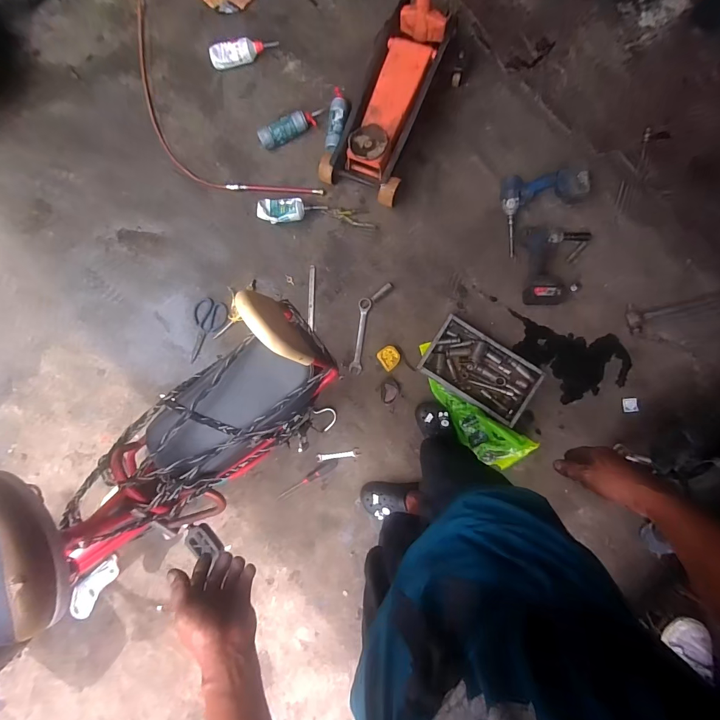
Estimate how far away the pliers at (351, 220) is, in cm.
127.7
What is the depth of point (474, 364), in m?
1.164
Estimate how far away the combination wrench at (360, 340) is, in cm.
127.4
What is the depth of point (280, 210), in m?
1.262
